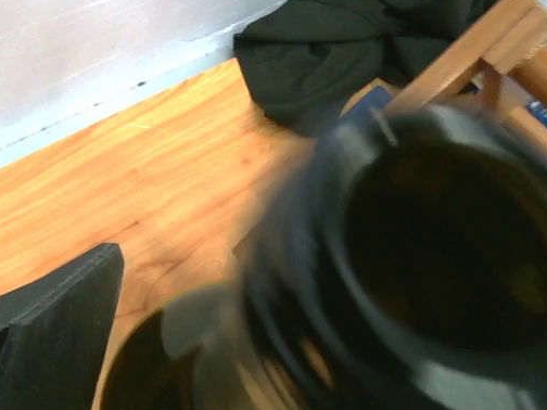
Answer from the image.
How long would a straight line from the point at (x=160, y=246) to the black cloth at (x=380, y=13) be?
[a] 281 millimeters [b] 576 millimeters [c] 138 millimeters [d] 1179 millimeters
[a] 281 millimeters

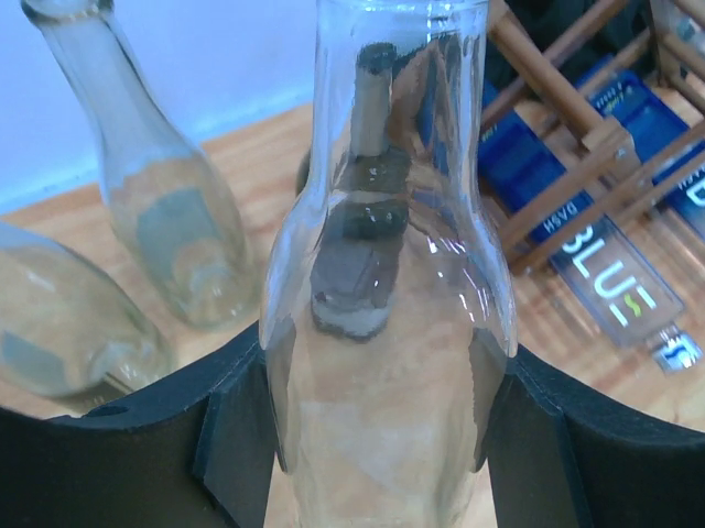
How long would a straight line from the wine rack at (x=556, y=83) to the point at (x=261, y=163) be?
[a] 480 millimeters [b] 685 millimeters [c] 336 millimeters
[c] 336 millimeters

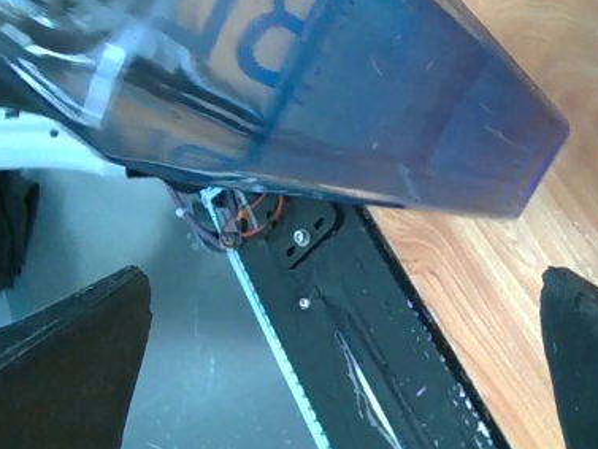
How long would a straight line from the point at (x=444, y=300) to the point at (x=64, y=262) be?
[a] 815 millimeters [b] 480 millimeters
[b] 480 millimeters

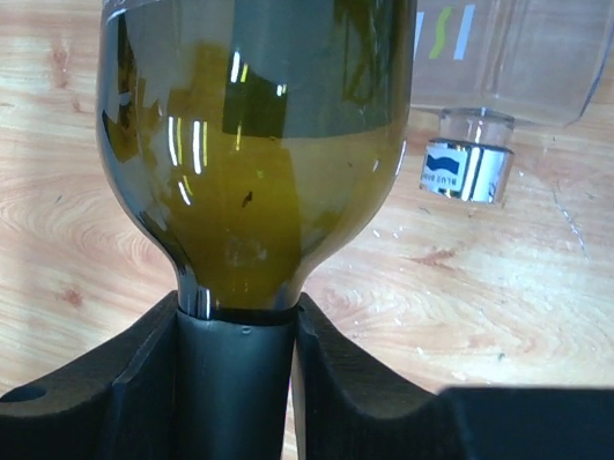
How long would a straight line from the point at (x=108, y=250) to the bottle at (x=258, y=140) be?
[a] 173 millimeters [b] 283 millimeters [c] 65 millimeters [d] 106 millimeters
[b] 283 millimeters

